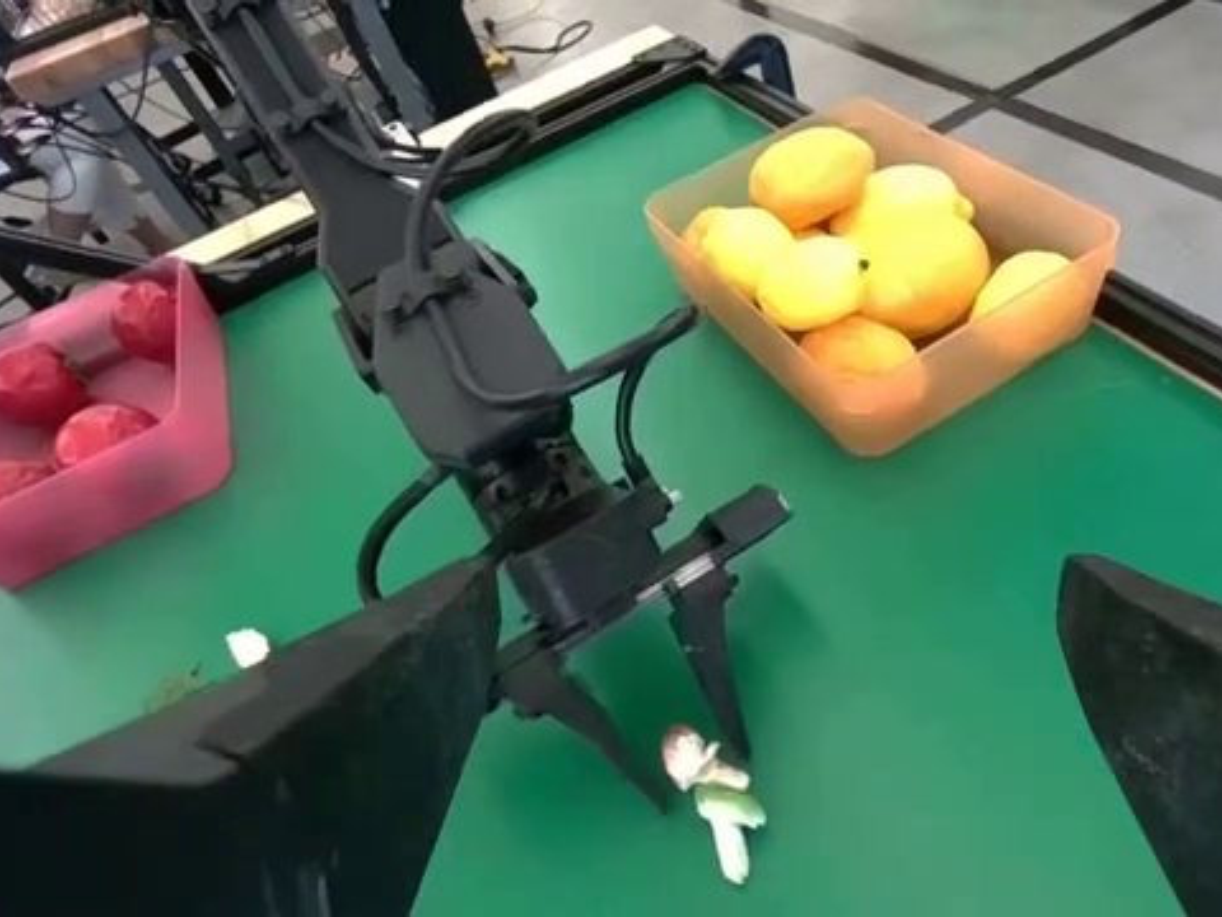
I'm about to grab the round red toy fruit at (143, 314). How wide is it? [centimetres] 4.9 centimetres.
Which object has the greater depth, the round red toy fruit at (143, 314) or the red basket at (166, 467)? The round red toy fruit.
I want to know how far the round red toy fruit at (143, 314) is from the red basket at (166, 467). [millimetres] 200 millimetres.
